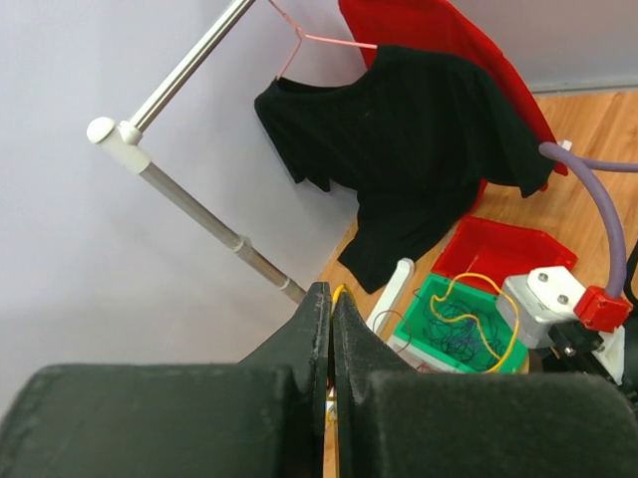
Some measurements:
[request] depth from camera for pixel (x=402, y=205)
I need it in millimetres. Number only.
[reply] 879
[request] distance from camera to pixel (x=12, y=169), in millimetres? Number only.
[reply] 581
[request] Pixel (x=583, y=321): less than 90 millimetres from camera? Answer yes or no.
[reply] no
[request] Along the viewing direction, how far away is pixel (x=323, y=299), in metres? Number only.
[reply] 0.129
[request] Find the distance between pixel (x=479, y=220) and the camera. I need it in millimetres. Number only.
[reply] 708
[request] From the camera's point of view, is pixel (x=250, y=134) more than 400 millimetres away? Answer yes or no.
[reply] yes
